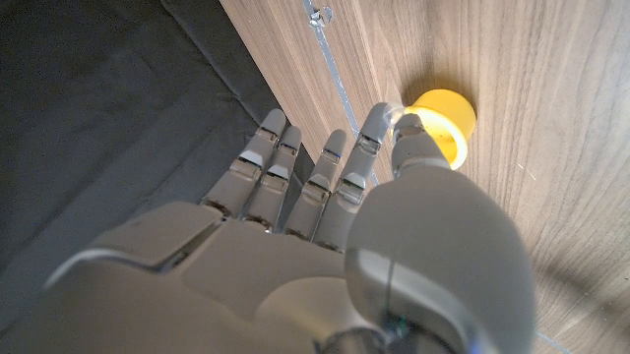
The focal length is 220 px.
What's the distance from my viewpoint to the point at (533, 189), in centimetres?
I'd say 24.4 centimetres.
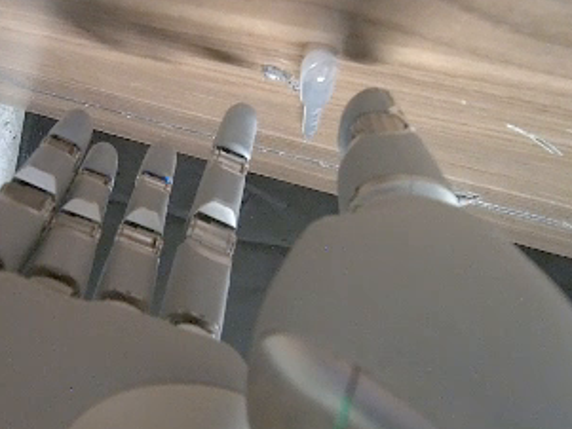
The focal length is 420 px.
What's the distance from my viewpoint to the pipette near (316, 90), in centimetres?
I'd say 16.3 centimetres.
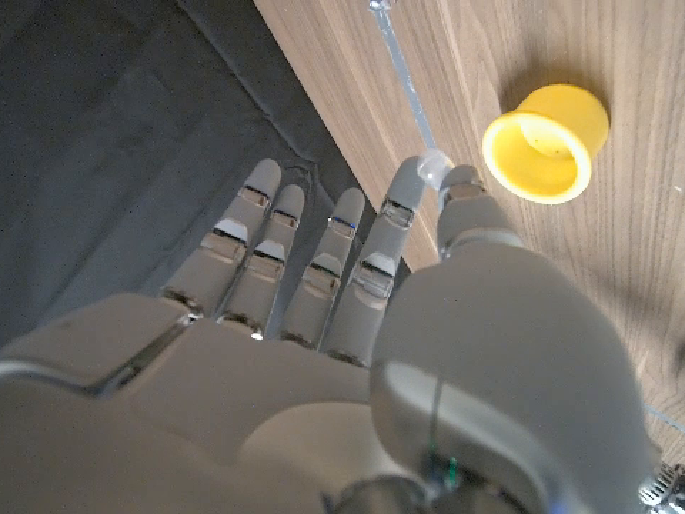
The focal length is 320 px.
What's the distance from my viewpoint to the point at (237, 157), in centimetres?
I'd say 55.8 centimetres.
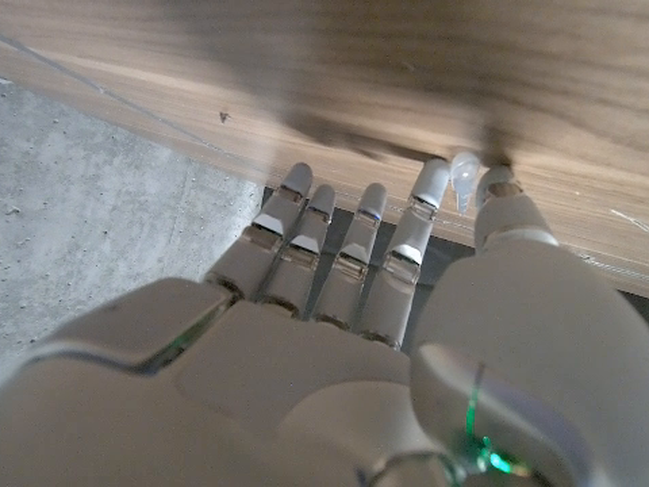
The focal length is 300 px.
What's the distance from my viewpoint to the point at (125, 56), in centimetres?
I'd say 16.3 centimetres.
